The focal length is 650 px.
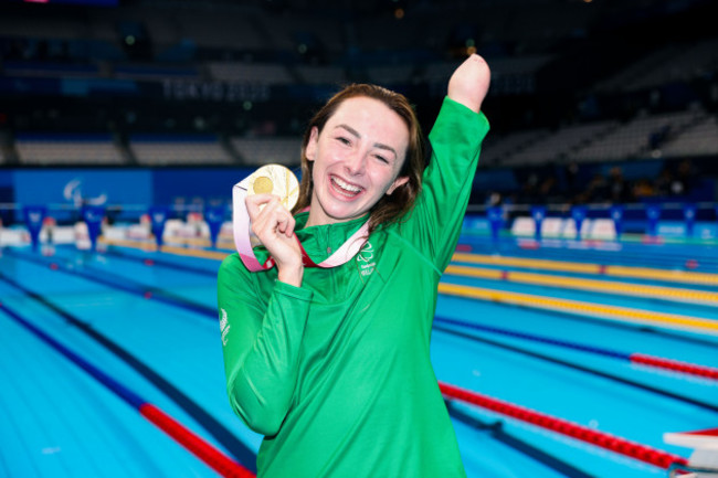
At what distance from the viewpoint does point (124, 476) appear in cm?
274

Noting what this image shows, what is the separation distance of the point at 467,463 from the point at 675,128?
20.0 meters

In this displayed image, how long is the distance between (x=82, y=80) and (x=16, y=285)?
1836 cm

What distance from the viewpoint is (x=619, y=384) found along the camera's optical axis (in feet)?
12.8

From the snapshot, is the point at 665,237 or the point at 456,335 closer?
the point at 456,335

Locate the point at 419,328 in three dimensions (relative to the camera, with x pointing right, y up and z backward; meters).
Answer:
(0.11, -0.16, -1.20)

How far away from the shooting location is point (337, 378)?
1166 millimetres

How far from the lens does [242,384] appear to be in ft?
3.55

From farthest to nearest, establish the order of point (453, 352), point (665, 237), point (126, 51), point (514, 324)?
1. point (126, 51)
2. point (665, 237)
3. point (514, 324)
4. point (453, 352)

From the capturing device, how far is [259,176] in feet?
3.80

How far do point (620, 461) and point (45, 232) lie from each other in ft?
50.2

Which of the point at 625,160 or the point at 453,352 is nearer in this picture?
the point at 453,352

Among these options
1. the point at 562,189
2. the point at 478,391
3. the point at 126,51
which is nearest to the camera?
the point at 478,391

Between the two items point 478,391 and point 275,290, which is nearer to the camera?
point 275,290

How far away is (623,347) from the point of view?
189 inches

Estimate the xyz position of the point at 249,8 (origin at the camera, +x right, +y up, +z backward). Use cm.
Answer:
(-510, 1072, -3022)

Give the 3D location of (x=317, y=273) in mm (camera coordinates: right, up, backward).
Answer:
(-78, -64, -1224)

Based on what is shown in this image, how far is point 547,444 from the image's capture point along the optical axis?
298 cm

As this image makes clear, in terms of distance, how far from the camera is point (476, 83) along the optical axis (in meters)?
1.28

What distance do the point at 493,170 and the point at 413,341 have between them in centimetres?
2326

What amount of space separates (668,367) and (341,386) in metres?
3.73

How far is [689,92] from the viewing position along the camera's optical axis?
67.4 feet

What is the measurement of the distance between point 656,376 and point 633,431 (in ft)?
3.50
